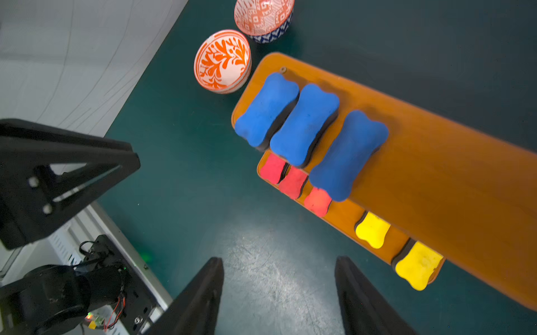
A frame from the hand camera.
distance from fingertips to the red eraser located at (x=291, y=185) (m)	0.206
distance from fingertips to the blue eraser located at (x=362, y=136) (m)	0.116
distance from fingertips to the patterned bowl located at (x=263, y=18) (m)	0.445
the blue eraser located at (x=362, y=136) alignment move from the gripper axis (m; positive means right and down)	0.068, -0.038
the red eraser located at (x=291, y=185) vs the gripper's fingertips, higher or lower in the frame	higher
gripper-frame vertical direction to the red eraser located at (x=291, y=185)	down
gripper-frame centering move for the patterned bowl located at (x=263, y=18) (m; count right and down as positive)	-0.025, -0.167
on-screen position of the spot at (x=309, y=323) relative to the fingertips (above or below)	below
